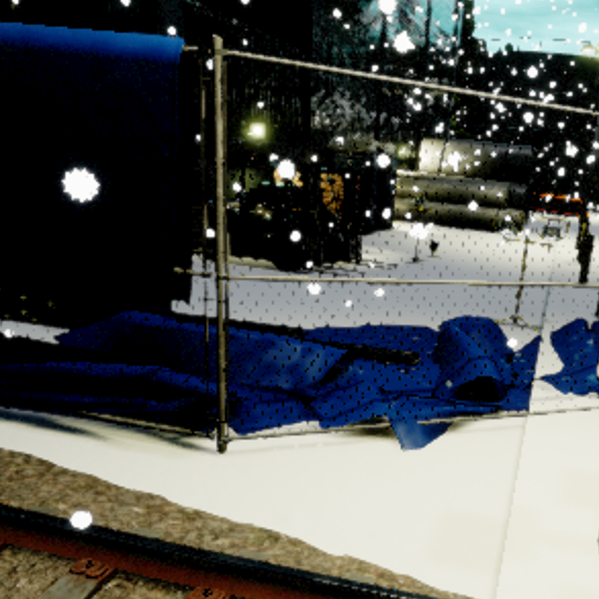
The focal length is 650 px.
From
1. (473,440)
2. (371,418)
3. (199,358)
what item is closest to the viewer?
(473,440)

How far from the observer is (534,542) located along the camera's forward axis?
4.10 m

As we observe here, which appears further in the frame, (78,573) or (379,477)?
(379,477)

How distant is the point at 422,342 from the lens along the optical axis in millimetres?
9574

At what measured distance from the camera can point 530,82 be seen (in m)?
58.2

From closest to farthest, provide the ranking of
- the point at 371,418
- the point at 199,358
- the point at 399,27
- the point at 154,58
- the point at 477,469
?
the point at 154,58, the point at 477,469, the point at 371,418, the point at 199,358, the point at 399,27

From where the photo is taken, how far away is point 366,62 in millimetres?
27031

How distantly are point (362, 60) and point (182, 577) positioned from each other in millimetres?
25235

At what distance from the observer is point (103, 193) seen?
5.56 m

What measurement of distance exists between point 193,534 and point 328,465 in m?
1.51

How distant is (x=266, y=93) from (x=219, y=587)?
56.3ft

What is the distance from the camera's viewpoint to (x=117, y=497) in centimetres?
499

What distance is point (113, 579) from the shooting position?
395 cm

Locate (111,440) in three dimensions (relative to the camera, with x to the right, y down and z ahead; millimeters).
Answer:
(-1581, 1273, 6053)

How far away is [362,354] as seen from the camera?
830 cm

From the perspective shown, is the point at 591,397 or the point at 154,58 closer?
the point at 154,58

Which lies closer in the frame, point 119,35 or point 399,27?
point 119,35

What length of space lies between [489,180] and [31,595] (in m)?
29.1

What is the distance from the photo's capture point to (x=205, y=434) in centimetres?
582

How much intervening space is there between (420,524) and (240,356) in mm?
3337

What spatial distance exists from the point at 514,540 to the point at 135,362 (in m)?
4.94

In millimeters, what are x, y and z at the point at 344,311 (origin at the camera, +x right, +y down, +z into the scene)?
(831, 257, 11426)

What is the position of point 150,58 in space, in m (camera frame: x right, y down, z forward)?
(-0.96, -1.63, 5.24)
